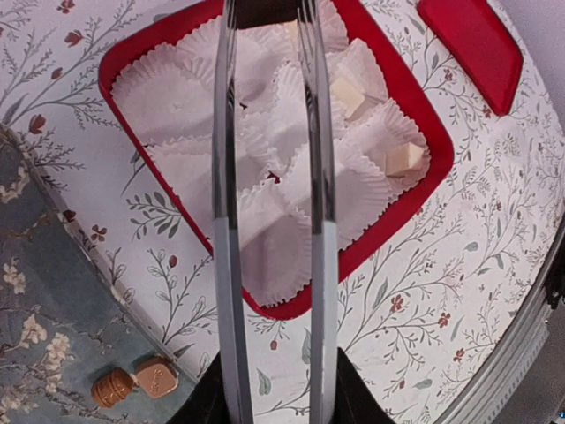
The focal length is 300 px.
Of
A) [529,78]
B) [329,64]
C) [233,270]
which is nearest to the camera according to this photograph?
[233,270]

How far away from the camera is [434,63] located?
27.3cm

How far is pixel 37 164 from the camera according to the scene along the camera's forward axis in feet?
0.540

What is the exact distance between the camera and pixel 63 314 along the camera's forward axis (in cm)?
16.2

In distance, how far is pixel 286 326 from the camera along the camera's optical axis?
0.214 m

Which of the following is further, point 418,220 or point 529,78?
point 529,78

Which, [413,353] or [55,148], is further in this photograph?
[413,353]

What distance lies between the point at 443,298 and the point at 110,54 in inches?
13.22

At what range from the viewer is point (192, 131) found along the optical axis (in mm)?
197

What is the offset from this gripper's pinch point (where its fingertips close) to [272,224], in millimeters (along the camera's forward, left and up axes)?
(103, 5, 41)

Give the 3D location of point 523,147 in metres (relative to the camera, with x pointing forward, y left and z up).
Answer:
(0.322, -0.342, 0.084)

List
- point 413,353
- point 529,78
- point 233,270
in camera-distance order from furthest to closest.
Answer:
point 529,78 → point 413,353 → point 233,270

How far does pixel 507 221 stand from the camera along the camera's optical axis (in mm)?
300

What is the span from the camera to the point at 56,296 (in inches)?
6.35

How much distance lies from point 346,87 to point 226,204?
18.2cm

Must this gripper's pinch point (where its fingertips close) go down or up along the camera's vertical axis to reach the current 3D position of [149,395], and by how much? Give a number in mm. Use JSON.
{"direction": "down", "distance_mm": 79}

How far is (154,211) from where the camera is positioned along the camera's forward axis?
0.625 ft

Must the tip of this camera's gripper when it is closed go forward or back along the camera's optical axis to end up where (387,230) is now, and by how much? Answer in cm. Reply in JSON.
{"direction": "forward", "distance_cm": 8.9}

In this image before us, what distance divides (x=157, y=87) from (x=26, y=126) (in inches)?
4.24

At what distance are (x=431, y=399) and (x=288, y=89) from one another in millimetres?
342

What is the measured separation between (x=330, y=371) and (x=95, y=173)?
0.191 metres

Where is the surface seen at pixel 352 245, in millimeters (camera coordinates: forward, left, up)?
(199, -49, -25)

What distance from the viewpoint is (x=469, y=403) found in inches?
11.01

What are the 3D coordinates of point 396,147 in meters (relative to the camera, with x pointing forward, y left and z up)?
(0.226, -0.094, 0.049)

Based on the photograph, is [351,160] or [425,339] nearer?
[351,160]

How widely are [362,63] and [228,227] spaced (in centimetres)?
20.2

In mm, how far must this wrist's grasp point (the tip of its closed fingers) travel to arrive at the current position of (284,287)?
100
